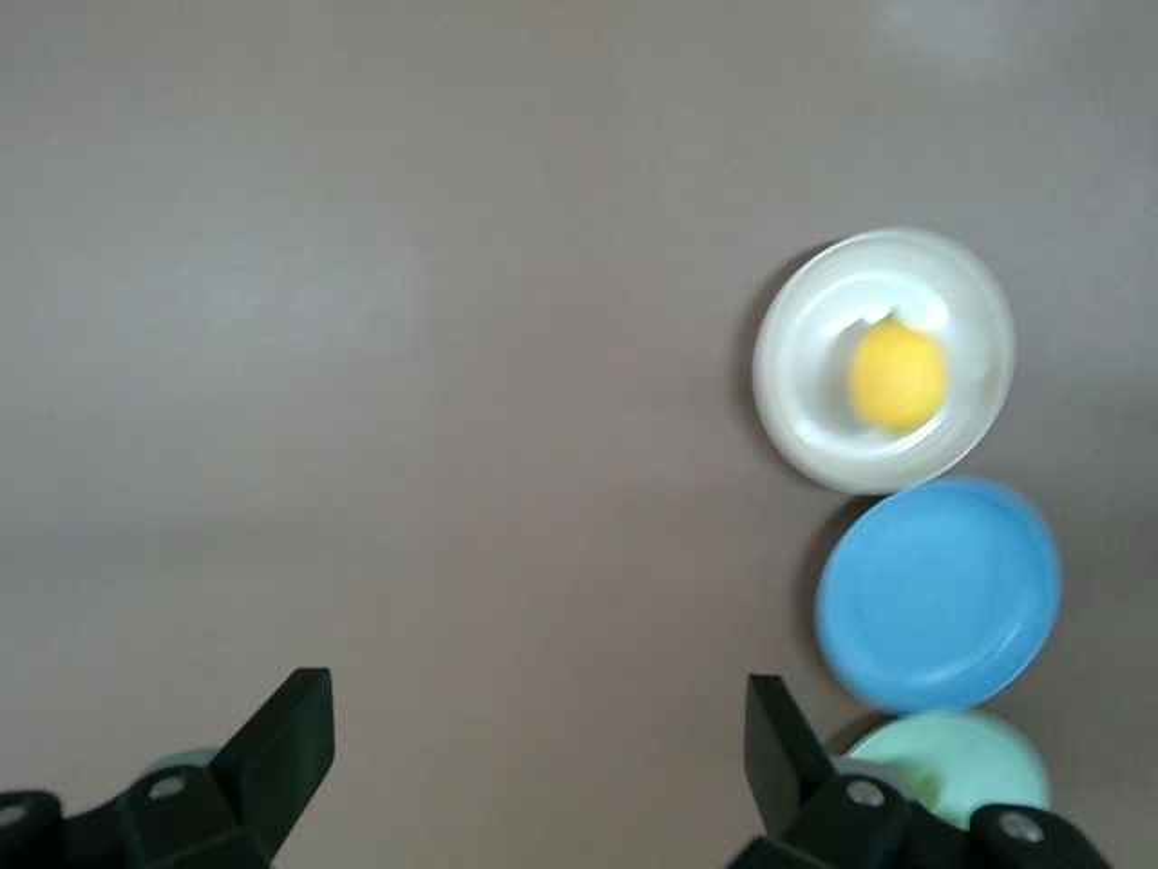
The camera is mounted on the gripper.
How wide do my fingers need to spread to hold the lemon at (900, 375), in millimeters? ~74 millimeters
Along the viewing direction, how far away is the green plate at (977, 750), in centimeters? ~60.6 centimeters
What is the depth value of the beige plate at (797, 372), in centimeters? ~54.6 centimeters
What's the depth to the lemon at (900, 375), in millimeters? ~496 millimeters
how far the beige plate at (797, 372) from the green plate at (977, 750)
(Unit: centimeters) ~37.4 centimeters
